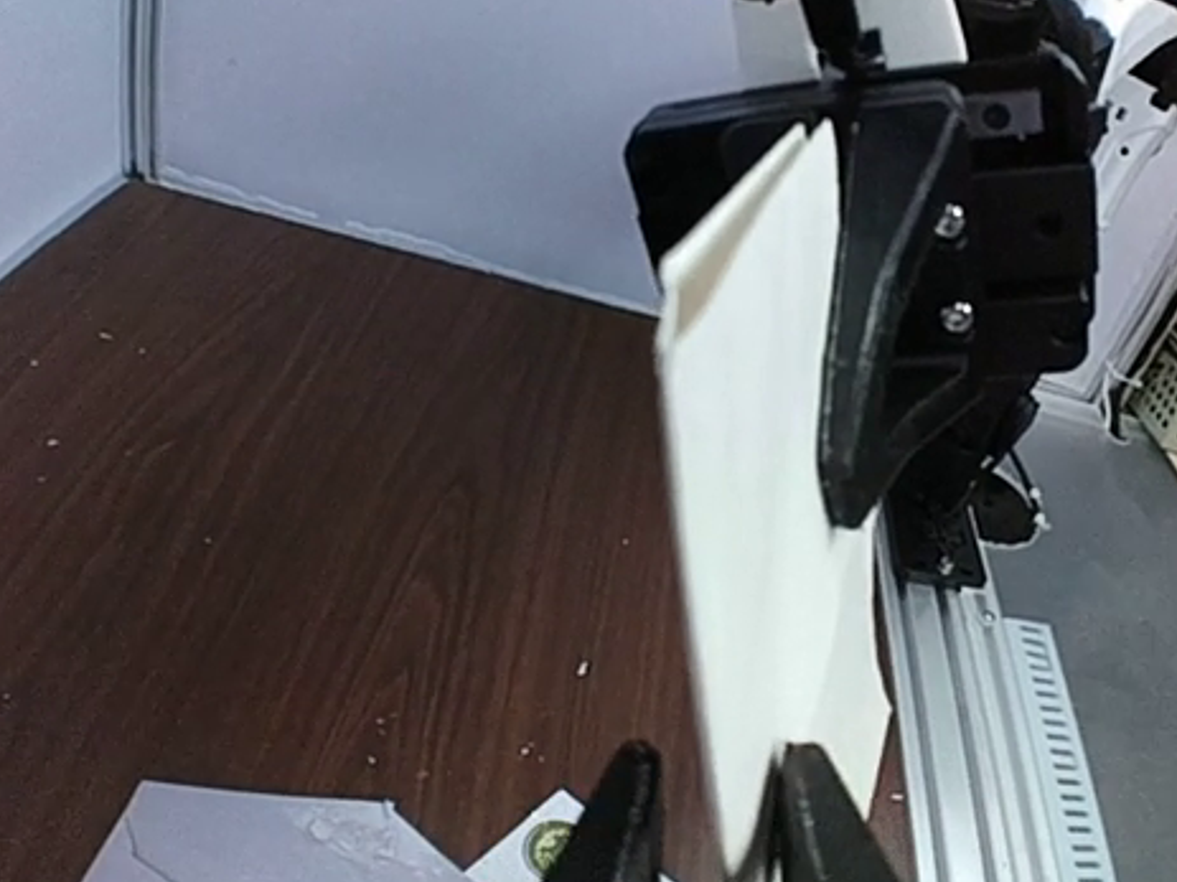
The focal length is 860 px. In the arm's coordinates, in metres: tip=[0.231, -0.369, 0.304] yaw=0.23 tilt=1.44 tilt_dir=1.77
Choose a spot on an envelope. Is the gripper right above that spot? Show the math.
Envelope: at (191, 855)
Going straight down, the gripper lands at: (722, 780)
Gap right in the picture ≈ -0.159 m
Gap up in the picture ≈ 0.062 m (measured parallel to the ground, though from here the point appears below the landing spot)
Picture right, in the arm's axes = (cos(yaw), sin(yaw)) = (cos(0.23), sin(0.23)) = (0.974, 0.228)
Picture up, in the arm's axes = (-sin(yaw), cos(yaw)) = (-0.228, 0.974)
Move = gap right · picture right + gap up · picture up = -0.159 · (0.974, 0.228) + 0.062 · (-0.228, 0.974) = (-0.169, 0.024) m
Goal = tip + move = (0.231, -0.369) + (-0.169, 0.024) = (0.062, -0.345) m
Length of the move = √((-0.169)² + 0.024²) = 0.171 m
Lined up (within 0.02 m)? 0.171 ≥ 0.02, so no
